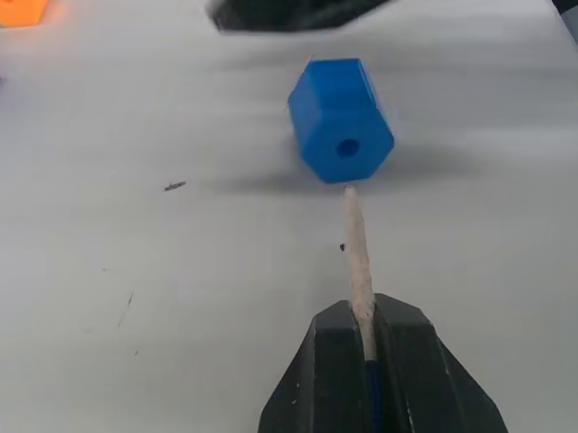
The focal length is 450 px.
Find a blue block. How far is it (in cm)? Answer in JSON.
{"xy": [340, 119], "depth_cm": 13.3}
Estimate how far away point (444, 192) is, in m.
0.15
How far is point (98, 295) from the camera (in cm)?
13.1
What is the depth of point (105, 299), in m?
0.13
